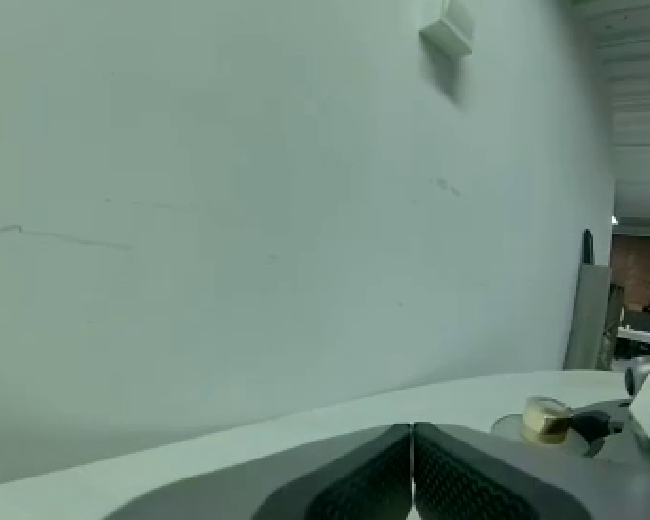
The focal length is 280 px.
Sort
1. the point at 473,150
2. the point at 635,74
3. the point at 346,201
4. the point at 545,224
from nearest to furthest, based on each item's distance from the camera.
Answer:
the point at 346,201, the point at 473,150, the point at 545,224, the point at 635,74

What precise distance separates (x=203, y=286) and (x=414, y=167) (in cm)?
30.0

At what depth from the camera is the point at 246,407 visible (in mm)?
292

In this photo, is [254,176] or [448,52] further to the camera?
[448,52]

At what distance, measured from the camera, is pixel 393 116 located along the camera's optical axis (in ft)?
1.164

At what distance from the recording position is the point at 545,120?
0.598 m

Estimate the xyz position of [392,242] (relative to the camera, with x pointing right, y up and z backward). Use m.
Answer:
(0.087, 0.023, -0.370)

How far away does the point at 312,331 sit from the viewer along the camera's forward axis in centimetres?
32.5

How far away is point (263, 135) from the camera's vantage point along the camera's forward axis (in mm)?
283

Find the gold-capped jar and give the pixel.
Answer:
[547,418]

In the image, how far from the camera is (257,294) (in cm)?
29.3

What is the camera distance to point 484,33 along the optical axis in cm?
44.2

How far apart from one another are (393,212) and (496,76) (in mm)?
414

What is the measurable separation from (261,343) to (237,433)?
10.0cm

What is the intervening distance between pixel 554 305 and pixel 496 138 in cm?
61.8

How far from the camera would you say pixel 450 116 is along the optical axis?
408 mm

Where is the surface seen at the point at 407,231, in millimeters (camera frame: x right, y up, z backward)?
(111, 41, -382)

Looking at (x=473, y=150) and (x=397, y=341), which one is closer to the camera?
(x=397, y=341)
